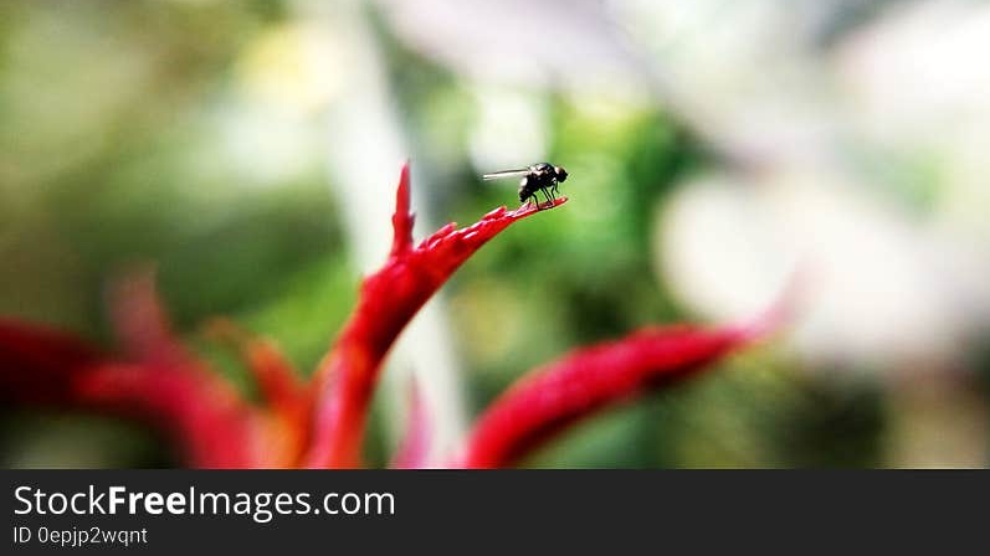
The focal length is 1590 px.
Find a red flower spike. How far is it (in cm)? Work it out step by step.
Location: (601, 382)
Opposite edges: (467, 444), (793, 291)
Size in the image = sqrt((793 - 467)^2 + (444 - 291)^2) = 360 px
Physical size: about 1.5 cm
Depth = focal length * physical size / size in the image = 1590 * 1.5 / 360 = 6.6 cm
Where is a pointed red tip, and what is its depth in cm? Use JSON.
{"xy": [403, 215], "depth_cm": 4.9}
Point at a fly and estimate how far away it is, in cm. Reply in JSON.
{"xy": [534, 180], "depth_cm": 5.5}
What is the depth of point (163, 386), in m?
0.072
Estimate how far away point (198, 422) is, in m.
0.072
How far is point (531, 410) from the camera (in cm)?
6.6
